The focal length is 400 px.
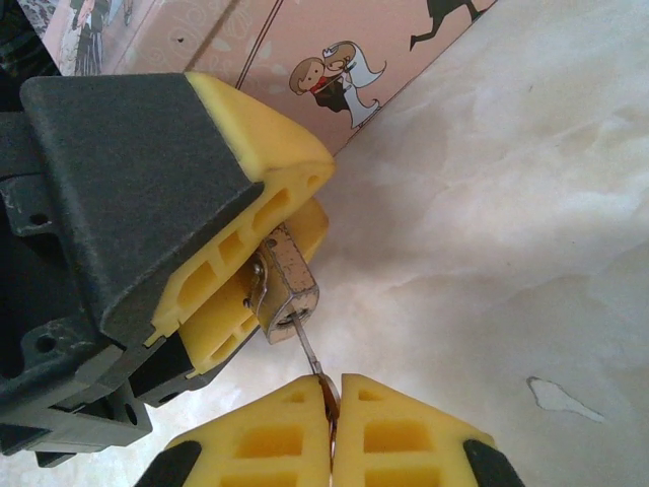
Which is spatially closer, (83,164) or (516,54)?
(83,164)

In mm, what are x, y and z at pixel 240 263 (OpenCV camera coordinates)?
(-20, 4, 94)

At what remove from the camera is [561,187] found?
10.7 cm

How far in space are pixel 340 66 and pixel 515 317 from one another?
0.097 m

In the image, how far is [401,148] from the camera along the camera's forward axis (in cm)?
14.7

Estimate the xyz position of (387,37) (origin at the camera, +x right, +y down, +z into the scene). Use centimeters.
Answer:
(2.1, -7.0, 13.1)

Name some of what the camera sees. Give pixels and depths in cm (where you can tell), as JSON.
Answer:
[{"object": "key", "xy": [307, 350]}, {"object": "small brass-coloured padlock", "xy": [289, 289], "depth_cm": 9.0}]

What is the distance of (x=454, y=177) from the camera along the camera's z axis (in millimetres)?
129

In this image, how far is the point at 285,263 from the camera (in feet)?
0.308

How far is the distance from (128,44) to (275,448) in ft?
0.369

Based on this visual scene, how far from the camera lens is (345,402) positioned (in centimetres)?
7.7

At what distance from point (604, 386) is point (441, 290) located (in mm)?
47

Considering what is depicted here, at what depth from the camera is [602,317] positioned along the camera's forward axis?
3.70 inches

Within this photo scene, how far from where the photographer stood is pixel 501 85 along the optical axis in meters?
0.126

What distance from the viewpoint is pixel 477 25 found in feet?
0.449

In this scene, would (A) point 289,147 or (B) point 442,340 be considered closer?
(A) point 289,147

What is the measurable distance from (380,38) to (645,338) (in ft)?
0.369
